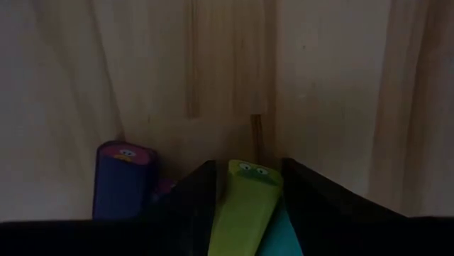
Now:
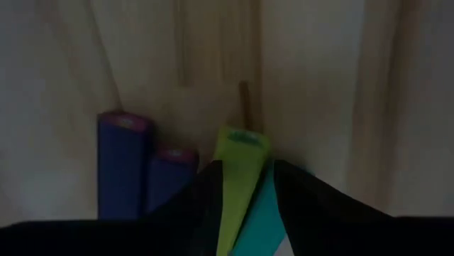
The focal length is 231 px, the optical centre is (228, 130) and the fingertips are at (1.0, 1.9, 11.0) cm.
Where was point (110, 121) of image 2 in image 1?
[110, 154]
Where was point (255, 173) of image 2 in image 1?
[268, 206]
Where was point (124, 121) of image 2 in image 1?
[126, 152]
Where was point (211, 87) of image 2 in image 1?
[220, 120]
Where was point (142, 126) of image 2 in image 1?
[145, 159]
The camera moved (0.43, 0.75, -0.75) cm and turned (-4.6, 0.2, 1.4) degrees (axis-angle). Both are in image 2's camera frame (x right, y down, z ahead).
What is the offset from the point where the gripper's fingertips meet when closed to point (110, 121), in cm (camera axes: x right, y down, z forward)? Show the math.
In image 1: (110, 154)
Lens distortion: small
Without the rotation = (110, 154) rotated by (4.6, -0.2, -1.4) degrees = (110, 138)
Disparity in y = 138 - 121 = 17 px
Pixels from centre = 138 - 130 = 8 px
Depth = (focal length · move down - pixels from centre · move ahead) / disparity = (231 · 0.75 - 8 · (-0.75)) / 17 = (173.25 - (-6)) / 17 = 179.25 / 17 = 10.5 cm
Right of the camera = (x - centre x) · depth / focal length = (110 - 228) · 10.5 / 231 = -5.4 cm
Down from the camera = (y - centre y) · depth / focal length = (121 - 130) · 10.5 / 231 = -0.4 cm
From the fingertips = (right, down, depth) - fingertips = (-5.4, -0.4, 10.5) - (1.0, 1.9, 11.0) = (-6.4, -2.3, -0.5) cm
If I closed now, would that point be between the fingertips? no
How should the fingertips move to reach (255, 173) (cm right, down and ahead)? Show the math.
In image 1: (268, 206)
Lens distortion: small
Without the rotation = (268, 206) rotated by (4.6, -0.2, -1.4) degrees = (268, 185)
Disparity in x = 268 - 255 = 13 px
Pixels from centre = 268 - 228 = 40 px
Depth = (focal length · move right - pixels from centre · move ahead) / disparity = (231 · 0.43 - 40 · (-0.75)) / 13 = (99.33 - (-30)) / 13 = 129.33 / 13 = 9.9 cm
Right of the camera = (x - centre x) · depth / focal length = (255 - 228) · 9.9 / 231 = 1.2 cm
Down from the camera = (y - centre y) · depth / focal length = (173 - 130) · 9.9 / 231 = 1.8 cm
From the fingertips = (right, down, depth) - fingertips = (1.2, 1.8, 9.9) - (1.0, 1.9, 11.0) = (0.2, -0.1, -1.1) cm
If I closed now, would that point be between the fingertips? yes
